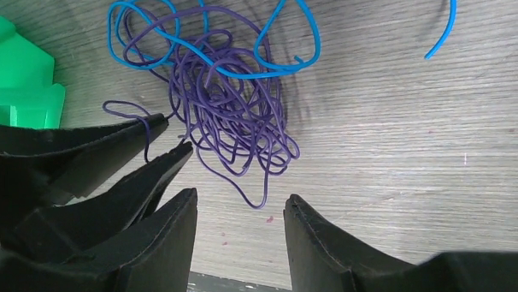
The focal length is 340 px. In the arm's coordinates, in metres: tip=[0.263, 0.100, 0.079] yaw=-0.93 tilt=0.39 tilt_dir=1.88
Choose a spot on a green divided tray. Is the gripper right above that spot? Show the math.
Green divided tray: pixel (14, 91)
Where the gripper would land: (278, 124)
Gap right in the image ≈ -0.145 m
Gap up in the image ≈ 0.012 m
Image right, in the arm's axes = (cos(yaw), sin(yaw)) = (cos(-0.93), sin(-0.93)) = (0.598, -0.802)
Image up, in the arm's axes = (-sin(yaw), cos(yaw)) = (0.802, 0.598)
Move = gap right × image right + gap up × image up = -0.145 × (0.598, -0.802) + 0.012 × (0.802, 0.598) = (-0.077, 0.123) m
Target = tip + move = (0.263, 0.100) + (-0.077, 0.123) = (0.186, 0.223) m
Length of the move = √((-0.077)² + 0.123²) = 0.145 m
Lined up (within 0.02 m)? 0.145 ≥ 0.02, so no
